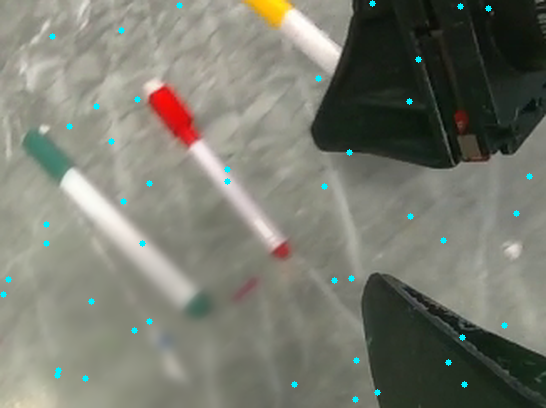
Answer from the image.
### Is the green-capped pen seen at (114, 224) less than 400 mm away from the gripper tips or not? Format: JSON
{"answer": true}

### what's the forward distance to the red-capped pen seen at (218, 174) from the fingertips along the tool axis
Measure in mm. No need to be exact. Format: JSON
{"answer_mm": 138}

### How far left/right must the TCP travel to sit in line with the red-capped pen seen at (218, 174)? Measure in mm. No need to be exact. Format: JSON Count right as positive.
{"right_mm": 14}

